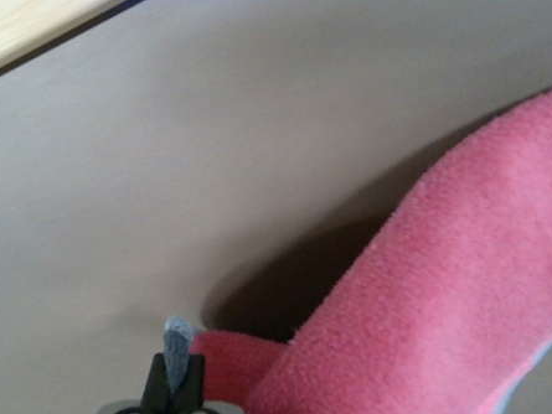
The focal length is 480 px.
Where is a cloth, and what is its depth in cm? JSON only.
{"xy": [486, 262], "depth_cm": 14.4}
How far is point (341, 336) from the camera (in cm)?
14.2
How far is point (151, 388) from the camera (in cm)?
13.5
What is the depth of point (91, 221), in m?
0.187
